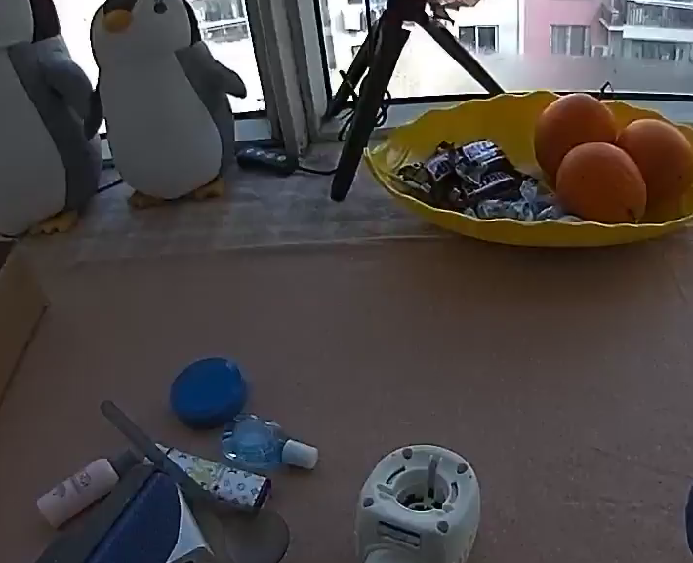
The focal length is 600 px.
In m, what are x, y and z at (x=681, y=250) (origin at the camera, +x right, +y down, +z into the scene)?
(0.264, -0.027, 0.426)

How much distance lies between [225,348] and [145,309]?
0.300ft

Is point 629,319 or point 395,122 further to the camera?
point 395,122

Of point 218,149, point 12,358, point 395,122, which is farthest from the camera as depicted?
point 395,122

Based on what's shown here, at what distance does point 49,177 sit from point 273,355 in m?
0.342

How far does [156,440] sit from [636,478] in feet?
0.958

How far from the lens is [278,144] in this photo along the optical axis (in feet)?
2.060

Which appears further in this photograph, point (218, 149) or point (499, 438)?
point (218, 149)

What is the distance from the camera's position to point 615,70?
58.5 cm

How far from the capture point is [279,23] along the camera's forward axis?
0.533 m

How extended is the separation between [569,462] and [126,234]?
44.3cm

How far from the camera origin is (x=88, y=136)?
57.8cm

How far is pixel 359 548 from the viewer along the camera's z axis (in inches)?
10.55

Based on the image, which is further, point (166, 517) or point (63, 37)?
point (63, 37)

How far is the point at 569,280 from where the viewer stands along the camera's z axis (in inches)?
16.55

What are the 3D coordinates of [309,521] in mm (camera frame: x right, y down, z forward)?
(-22, 129, 310)

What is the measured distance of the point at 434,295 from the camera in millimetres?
430

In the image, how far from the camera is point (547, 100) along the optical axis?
1.763ft

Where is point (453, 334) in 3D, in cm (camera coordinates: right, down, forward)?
(7.1, 3.5, 39.8)

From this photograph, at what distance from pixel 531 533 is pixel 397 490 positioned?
0.077 meters

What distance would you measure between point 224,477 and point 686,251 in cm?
37.8

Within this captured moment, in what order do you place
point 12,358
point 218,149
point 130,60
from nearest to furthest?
point 12,358
point 130,60
point 218,149

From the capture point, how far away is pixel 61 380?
421 mm
